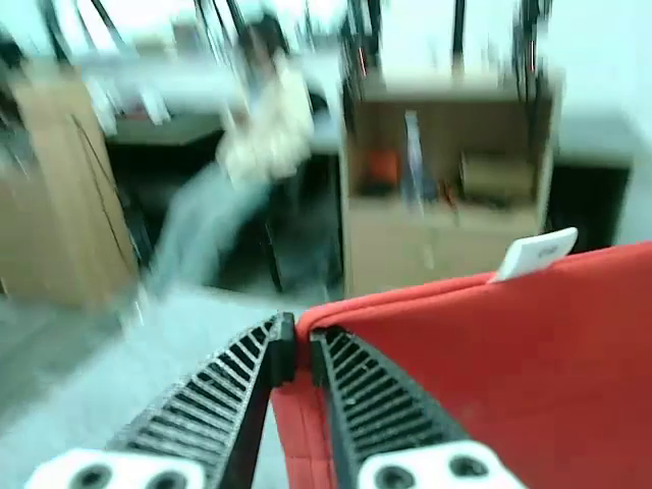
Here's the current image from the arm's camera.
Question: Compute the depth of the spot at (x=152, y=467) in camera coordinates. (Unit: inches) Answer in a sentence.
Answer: It's about 2.8 in away.

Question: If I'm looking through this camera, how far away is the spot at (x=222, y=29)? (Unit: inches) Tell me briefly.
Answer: 84.6 in or so.

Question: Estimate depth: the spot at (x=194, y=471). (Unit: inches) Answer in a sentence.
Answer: The spot at (x=194, y=471) sits about 2.8 in away.

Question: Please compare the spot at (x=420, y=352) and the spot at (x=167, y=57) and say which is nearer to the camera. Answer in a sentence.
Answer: The nearer one is the spot at (x=420, y=352).

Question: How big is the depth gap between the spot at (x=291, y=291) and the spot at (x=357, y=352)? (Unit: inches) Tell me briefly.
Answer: 74.1 in farther.

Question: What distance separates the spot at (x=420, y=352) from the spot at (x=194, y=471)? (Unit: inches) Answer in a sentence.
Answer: I'd say 3.6 in.

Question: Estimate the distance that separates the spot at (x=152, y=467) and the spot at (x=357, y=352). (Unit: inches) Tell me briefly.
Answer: Straight line: 2.0 in.

